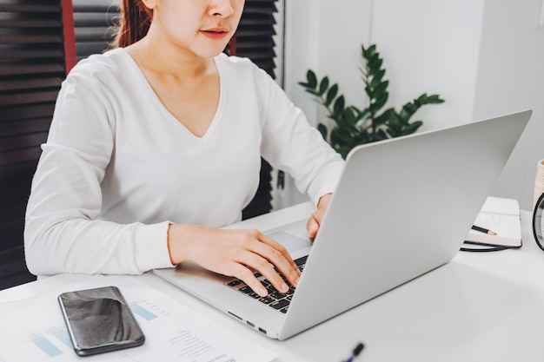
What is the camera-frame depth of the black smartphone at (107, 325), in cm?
73.2
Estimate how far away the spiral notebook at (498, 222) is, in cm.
116.4
